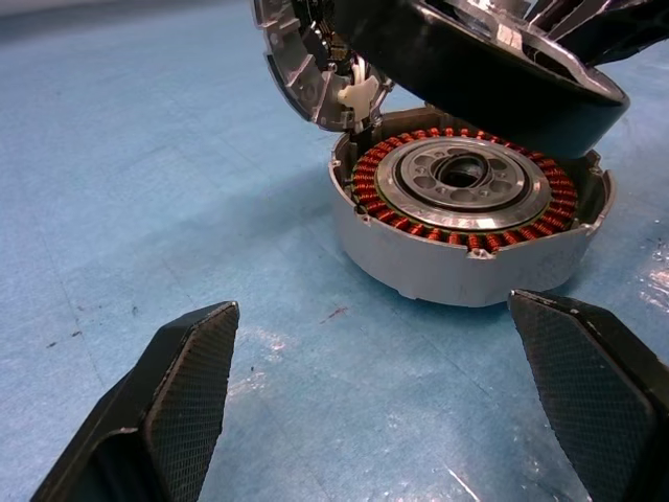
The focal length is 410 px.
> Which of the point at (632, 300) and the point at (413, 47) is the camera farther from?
The point at (632, 300)
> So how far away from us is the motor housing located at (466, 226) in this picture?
12.3 cm
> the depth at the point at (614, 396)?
6.6 cm
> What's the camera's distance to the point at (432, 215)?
12.7 cm
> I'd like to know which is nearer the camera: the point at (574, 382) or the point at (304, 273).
The point at (574, 382)
